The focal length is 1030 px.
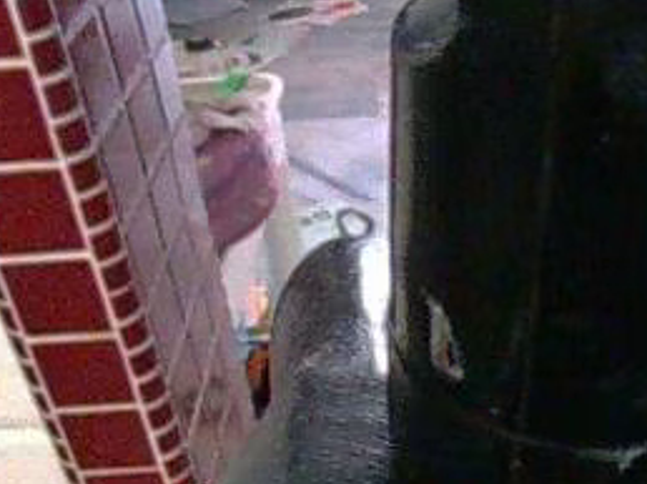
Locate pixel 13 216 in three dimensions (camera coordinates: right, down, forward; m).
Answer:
(-0.144, -0.012, 0.500)

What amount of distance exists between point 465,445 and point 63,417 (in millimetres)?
539

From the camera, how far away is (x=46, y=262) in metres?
0.512

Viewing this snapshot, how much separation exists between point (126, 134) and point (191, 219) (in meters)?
0.117

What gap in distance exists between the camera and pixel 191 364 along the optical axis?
0.614 metres

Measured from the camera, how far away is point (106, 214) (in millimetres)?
502

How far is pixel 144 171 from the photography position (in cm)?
55.7

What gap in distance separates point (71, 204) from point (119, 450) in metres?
0.160

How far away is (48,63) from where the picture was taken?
0.457 meters

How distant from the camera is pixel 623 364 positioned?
2.13 inches

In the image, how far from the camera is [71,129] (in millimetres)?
475

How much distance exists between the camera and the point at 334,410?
69 millimetres

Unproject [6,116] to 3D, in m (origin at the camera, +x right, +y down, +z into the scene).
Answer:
(-0.138, -0.055, 0.470)

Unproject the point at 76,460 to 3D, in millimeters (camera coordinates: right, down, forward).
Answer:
(-137, 122, 590)

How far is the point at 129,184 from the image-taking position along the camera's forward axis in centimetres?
53.2
